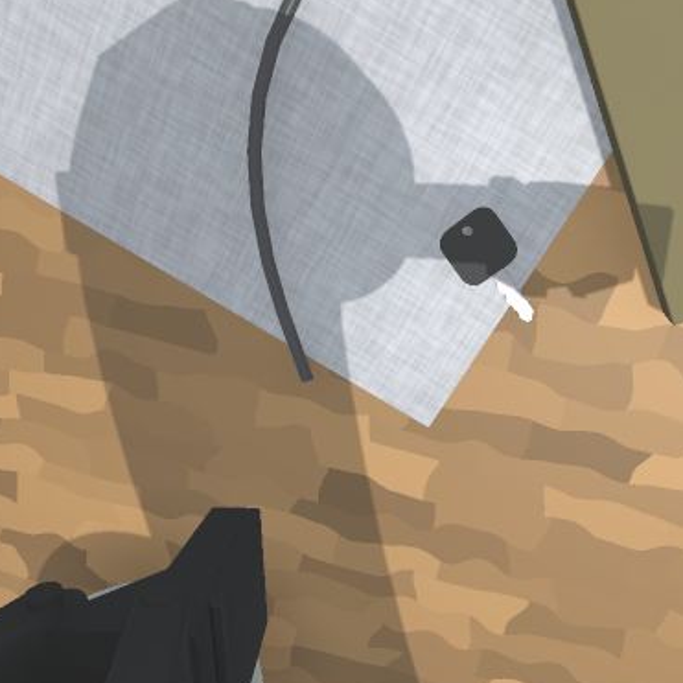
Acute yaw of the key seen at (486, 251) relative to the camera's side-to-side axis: 51 degrees
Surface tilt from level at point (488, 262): 1 degree
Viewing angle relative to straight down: 21 degrees
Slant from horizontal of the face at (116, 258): 0 degrees
